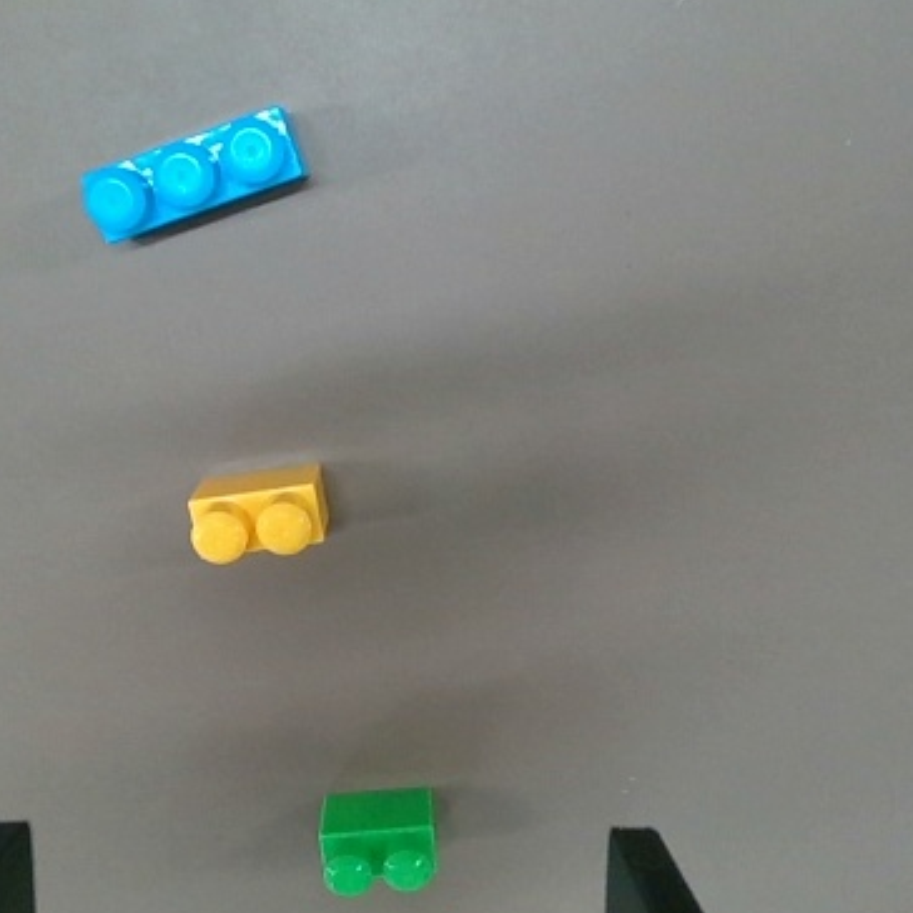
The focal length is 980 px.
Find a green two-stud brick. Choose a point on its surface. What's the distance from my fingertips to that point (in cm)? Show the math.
Where the fingertips would meet: at (325, 847), depth ~ 16.4 cm
Green two-stud brick: at (374, 833), depth ~ 53.1 cm
Ahead = object depth - fingertip depth = 53.1 - 16.4 = 36.7 cm
Right of the fingertips ~ 0.4 cm
Down from the fingertips ~ 13.1 cm
Straight-line distance = sqrt(ahead**2 + right**2 + down**2) = sqrt(36.7**2 + 0.4**2 + 13.1**2) = 39.0 cm
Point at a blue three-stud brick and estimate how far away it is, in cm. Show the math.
Position in the image: (186, 179)
Edges: (87, 213), (295, 139)
Size in the image = sqrt((295 - 87)**2 + (213 - 139)**2) = 221 px
Actual size ~ 9.6 cm
Depth = focal length * actual size / size in the image = 980 * 9.6 / 221 = 42.6 cm
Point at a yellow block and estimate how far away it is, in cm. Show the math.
Position in the image: (274, 507)
Edges: (194, 525), (325, 505)
Size in the image = sqrt((325 - 194)**2 + (525 - 505)**2) = 133 px
Actual size ~ 6.3 cm
Depth = focal length * actual size / size in the image = 980 * 6.3 / 133 = 46.4 cm
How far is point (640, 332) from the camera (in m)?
0.483
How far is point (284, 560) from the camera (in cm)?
52.0
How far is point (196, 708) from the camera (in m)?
0.547
